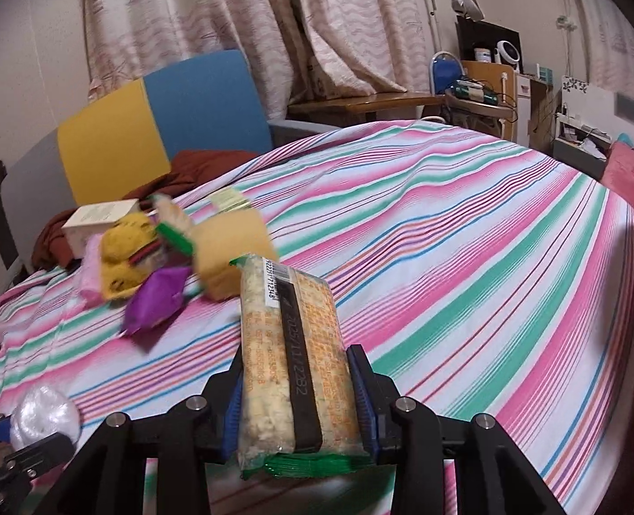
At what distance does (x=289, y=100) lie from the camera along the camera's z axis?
3.617 feet

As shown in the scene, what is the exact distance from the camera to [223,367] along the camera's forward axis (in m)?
0.136

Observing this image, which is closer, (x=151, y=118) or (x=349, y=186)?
(x=349, y=186)

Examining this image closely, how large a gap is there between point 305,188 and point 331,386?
0.258 meters

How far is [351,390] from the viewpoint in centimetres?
9.6

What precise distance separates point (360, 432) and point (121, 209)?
331 mm

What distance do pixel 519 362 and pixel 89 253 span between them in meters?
0.351

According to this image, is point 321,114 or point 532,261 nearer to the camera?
point 532,261

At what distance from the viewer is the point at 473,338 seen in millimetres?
127

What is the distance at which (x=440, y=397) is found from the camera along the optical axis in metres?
0.106

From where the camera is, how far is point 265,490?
3.19 inches

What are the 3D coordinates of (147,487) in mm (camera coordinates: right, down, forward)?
(-80, 110, 78)

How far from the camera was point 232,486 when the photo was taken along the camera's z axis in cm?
8.2

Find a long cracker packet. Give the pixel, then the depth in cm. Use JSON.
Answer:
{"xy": [296, 359], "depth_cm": 9.5}

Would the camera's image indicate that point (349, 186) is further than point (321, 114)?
No

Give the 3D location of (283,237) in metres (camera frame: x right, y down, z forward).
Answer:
(-0.029, -0.018, 0.239)

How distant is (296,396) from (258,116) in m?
1.000

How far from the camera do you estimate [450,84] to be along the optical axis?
137.2 centimetres
